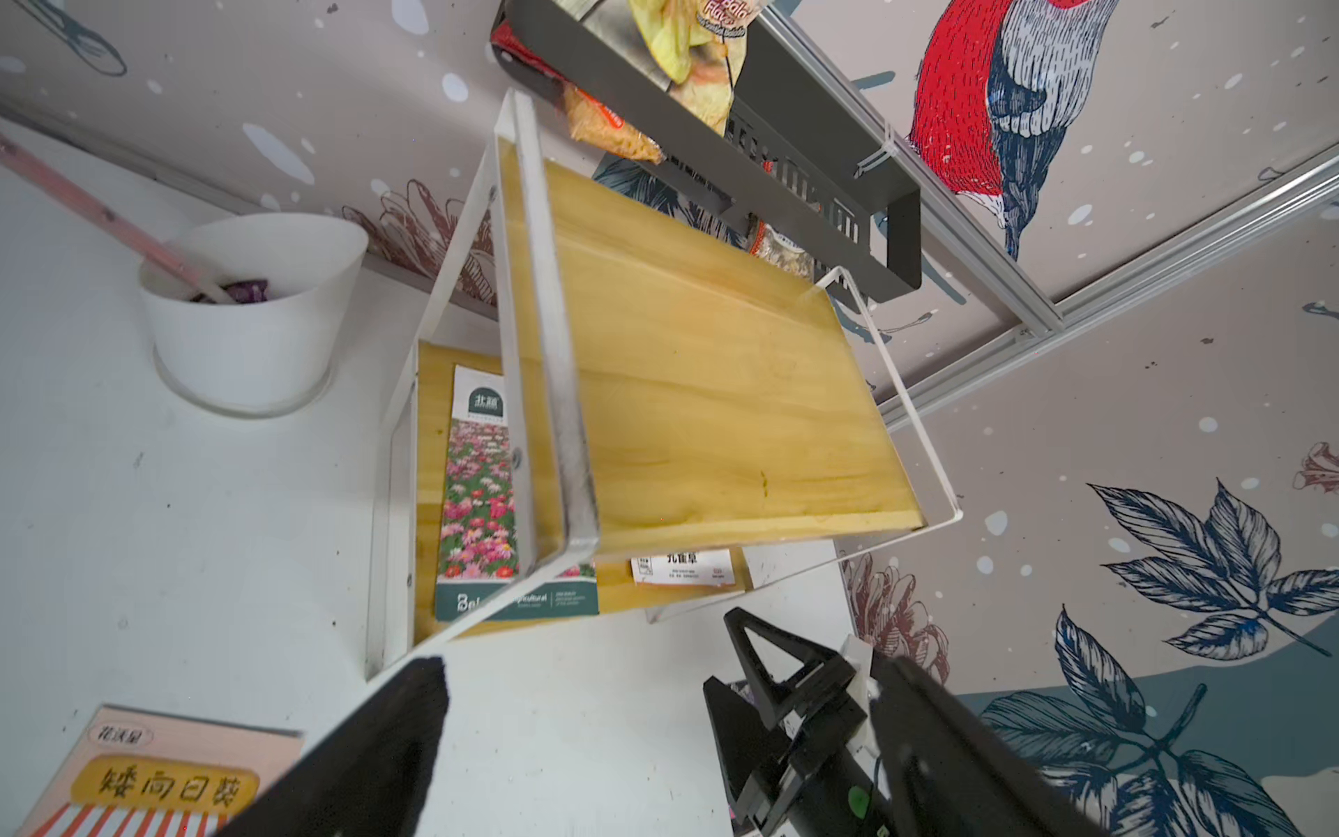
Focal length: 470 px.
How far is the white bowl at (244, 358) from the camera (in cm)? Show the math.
Actual size ≈ 15.2 cm
Edges: (209, 408), (266, 213)
Size in pixels = √((266 - 209)² + (408 - 213)²) = 203 px
Depth = focal length × actual size / size in pixels = 470 × 15.2 / 203 = 35.2 cm
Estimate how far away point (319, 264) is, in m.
0.396
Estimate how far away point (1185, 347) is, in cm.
58.8
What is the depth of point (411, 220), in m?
0.548
